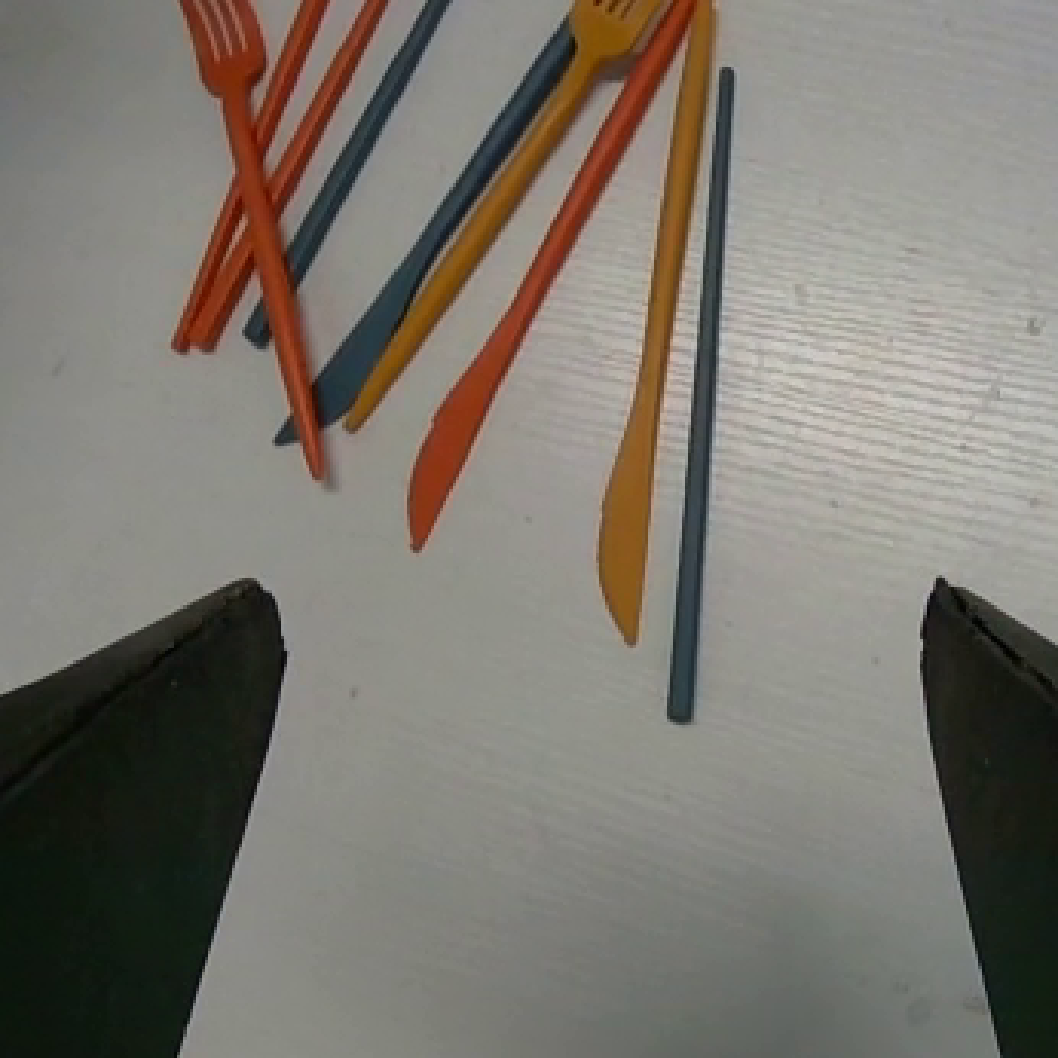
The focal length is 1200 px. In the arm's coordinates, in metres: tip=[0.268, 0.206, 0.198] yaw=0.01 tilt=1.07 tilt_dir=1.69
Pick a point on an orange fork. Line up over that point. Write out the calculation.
Orange fork: pixel (224, 22)
Where the gripper would land: (754, 657)
Error right in the image ≈ -0.168 m
Error up in the image ≈ 0.200 m
Image right, in the arm's axes = (cos(yaw), sin(yaw)) = (cos(0.01), sin(0.01)) = (1.000, 0.010)
Image up, in the arm's axes = (-sin(yaw), cos(yaw)) = (-0.010, 1.000)
Move = error right × image right + error up × image up = -0.168 × (1.000, 0.010) + 0.200 × (-0.010, 1.000) = (-0.170, 0.198) m
Target = tip + move = (0.268, 0.206) + (-0.170, 0.198) = (0.098, 0.404) m
Distance to move = √((-0.170)² + 0.198²) = 0.261 m
Lined up before the move (within 0.02 m)? 0.261 ≥ 0.02, so no
